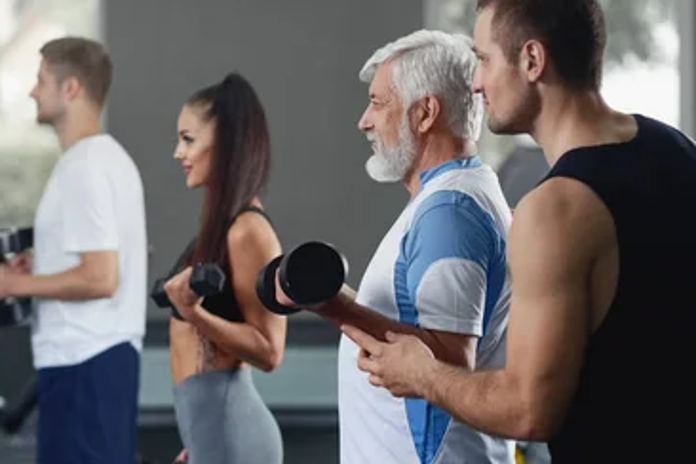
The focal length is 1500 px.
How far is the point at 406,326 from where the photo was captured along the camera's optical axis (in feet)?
5.22

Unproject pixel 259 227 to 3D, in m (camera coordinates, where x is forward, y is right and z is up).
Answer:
(2.52, -0.15, 0.01)

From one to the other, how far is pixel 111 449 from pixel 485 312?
1371 millimetres

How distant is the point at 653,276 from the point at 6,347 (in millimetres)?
6245

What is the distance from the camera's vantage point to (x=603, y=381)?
142 centimetres

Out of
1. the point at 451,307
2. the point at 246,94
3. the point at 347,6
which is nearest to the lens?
the point at 451,307

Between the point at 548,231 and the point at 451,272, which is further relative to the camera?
the point at 451,272

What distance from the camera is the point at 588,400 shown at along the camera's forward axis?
1.43m

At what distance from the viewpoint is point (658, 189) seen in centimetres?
142

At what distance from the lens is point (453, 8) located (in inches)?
316

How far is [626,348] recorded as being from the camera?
142 cm

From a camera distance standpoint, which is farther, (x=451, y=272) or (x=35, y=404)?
(x=35, y=404)

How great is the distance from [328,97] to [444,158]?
608 cm

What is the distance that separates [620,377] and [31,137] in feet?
23.4

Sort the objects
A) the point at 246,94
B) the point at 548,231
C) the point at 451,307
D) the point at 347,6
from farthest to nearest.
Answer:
the point at 347,6
the point at 246,94
the point at 451,307
the point at 548,231

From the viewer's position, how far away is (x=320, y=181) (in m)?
7.83

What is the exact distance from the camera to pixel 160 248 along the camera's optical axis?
7829 mm

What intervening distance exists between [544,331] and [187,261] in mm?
1282

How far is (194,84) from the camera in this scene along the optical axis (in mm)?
7848

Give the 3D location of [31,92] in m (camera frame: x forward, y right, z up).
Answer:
(2.97, -0.64, 0.28)

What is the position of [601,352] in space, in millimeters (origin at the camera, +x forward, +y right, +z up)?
(1417, 237, -113)

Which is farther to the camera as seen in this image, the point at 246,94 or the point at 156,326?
the point at 156,326

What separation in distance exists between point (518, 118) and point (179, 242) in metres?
6.44
